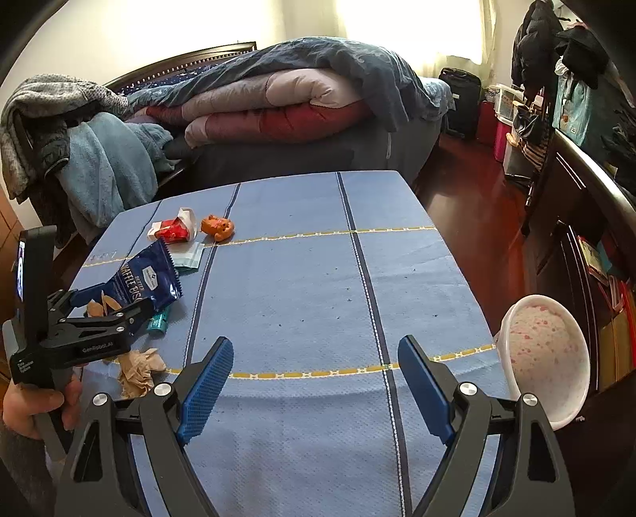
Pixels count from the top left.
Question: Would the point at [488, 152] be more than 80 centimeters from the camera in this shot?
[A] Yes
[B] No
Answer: [A]

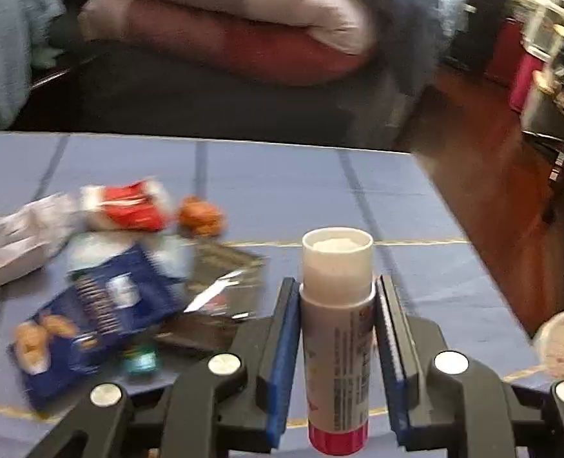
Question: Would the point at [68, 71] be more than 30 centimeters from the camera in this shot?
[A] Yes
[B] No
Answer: [A]

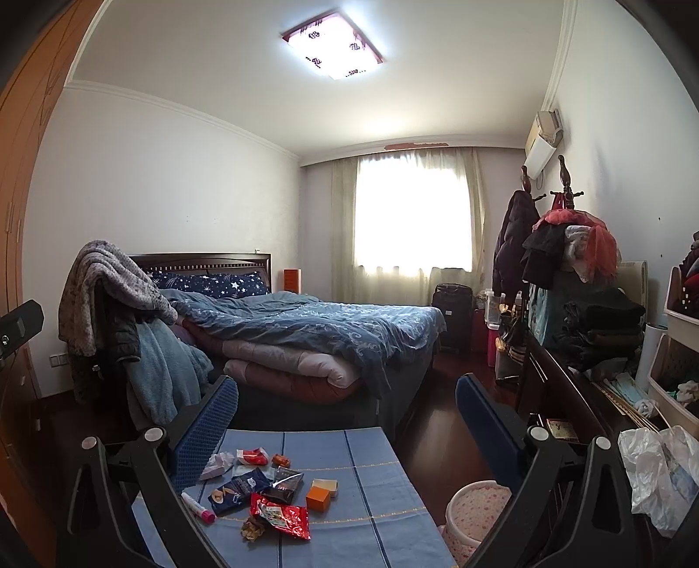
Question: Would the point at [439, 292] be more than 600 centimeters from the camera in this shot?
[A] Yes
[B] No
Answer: [B]

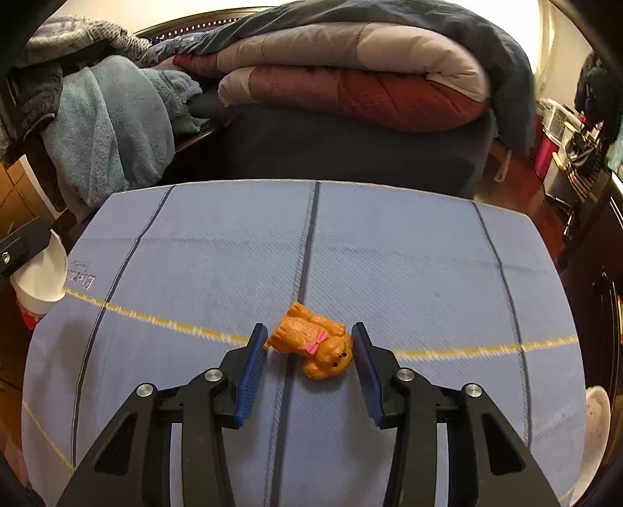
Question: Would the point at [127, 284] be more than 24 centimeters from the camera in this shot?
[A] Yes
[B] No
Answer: [B]

